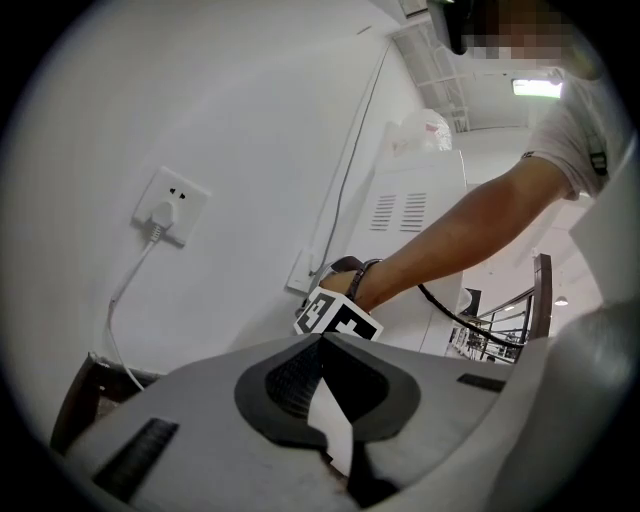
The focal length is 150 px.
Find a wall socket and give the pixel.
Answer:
[171, 207]

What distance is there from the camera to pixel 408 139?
475 mm

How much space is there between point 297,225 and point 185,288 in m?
0.23

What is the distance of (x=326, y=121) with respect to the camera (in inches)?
12.60

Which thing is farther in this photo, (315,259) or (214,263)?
(315,259)

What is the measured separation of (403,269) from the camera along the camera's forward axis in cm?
16.5

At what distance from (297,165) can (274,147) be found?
59 mm

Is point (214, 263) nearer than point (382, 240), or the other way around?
point (214, 263)

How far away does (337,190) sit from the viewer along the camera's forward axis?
368mm

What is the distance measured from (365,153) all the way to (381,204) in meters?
0.20

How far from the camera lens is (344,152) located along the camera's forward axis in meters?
0.37

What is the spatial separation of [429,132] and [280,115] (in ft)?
1.93

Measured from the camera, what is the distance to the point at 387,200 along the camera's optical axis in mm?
383

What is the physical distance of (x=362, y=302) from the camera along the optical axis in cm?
18.4

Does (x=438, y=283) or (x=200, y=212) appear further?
(x=438, y=283)

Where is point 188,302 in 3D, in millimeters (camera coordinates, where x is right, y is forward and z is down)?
(-205, 183, 76)

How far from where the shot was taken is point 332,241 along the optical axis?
0.37m

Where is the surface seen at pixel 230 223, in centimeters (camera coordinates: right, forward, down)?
(-14.4, 21.7, -4.8)
